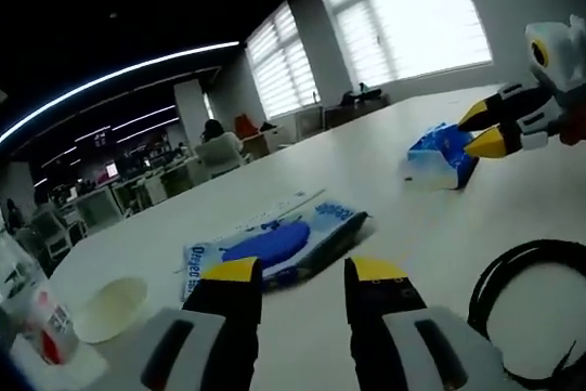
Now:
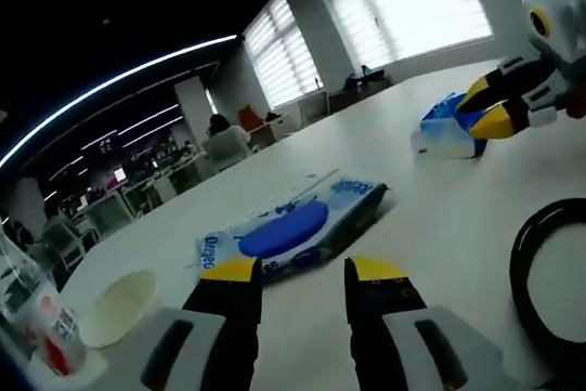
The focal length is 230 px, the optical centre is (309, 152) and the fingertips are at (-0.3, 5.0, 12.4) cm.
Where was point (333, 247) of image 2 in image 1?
[311, 268]
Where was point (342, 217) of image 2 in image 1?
[322, 240]
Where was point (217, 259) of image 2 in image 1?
[202, 268]
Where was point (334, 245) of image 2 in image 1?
[312, 266]
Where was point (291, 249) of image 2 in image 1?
[274, 265]
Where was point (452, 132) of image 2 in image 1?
[437, 164]
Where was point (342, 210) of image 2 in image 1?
[323, 233]
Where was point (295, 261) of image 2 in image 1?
[277, 277]
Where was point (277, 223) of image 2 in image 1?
[262, 239]
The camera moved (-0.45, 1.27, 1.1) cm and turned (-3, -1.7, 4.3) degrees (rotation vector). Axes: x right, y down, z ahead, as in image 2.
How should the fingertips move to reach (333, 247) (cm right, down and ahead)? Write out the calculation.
Same point in image 1: (311, 268)
Lens distortion: small
With the camera's turn undone = (311, 268) rotated by (3, 1.7, -4.3) degrees = (326, 253)
Disparity in x = 326 - 333 = -7 px, too small to triangulate
Estimated depth ~ 19.0 cm
Right of the camera ~ 2.0 cm
Down from the camera ~ 8.4 cm
From the fingertips = (right, down, depth) - fingertips = (2.0, 8.4, 19.0) - (-0.3, 5.0, 12.4) = (2.3, 3.4, 6.6) cm
Is that point where the fingertips would close? no
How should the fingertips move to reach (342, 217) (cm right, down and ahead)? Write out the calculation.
Same point in image 1: (322, 240)
Lens distortion: small
With the camera's turn undone = (322, 240) rotated by (3, 1.7, -4.3) degrees = (335, 225)
Disparity in y = 225 - 217 = 8 px, too small to triangulate
Estimated depth ~ 21.3 cm
Right of the camera ~ 3.2 cm
Down from the camera ~ 6.2 cm
From the fingertips = (right, down, depth) - fingertips = (3.2, 6.2, 21.3) - (-0.3, 5.0, 12.4) = (3.5, 1.2, 8.9) cm
Is that point where the fingertips would close? no
